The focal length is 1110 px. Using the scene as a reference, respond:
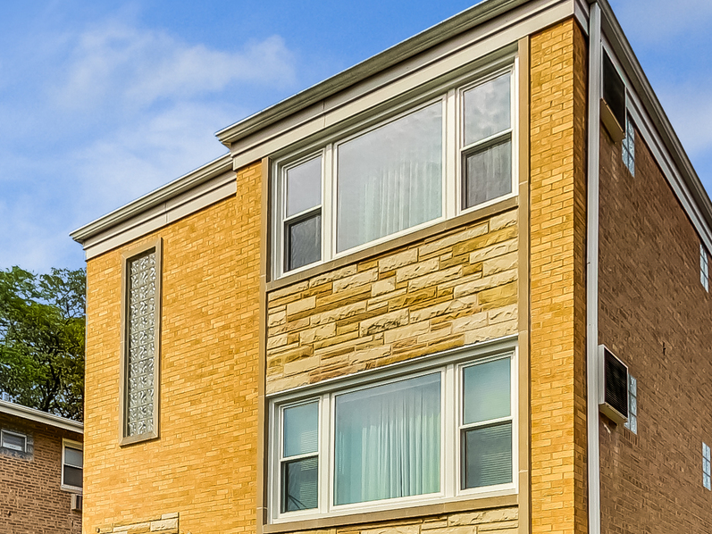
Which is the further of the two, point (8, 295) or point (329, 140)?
point (8, 295)

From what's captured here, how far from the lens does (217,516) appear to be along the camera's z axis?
567 inches

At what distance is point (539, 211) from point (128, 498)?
783 cm

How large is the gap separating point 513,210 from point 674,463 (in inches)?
185

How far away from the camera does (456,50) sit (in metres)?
12.8

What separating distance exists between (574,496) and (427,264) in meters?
3.30

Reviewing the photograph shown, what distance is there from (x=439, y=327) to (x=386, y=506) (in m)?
2.08

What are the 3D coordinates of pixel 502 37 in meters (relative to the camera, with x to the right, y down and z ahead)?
(1.63, -2.55, 12.43)

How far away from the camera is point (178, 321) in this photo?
16.2 m

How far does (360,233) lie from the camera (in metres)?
13.6

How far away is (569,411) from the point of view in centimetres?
1075

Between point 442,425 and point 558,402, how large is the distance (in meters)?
1.56

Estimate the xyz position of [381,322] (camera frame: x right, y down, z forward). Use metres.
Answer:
(0.30, 0.65, 12.81)

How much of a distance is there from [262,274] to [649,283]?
4.96 meters

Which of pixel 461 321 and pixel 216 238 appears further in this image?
pixel 216 238

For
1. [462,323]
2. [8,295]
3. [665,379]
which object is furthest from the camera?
[8,295]

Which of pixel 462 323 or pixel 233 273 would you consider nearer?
pixel 462 323

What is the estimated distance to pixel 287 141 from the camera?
14657 mm

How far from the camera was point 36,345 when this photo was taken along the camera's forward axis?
3837 cm

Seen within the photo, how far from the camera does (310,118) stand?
567 inches

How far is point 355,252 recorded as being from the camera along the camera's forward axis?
13.3 meters

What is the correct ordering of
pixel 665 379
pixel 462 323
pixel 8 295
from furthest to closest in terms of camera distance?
1. pixel 8 295
2. pixel 665 379
3. pixel 462 323

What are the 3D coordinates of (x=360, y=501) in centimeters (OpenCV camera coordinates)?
(5, 268, 1256)
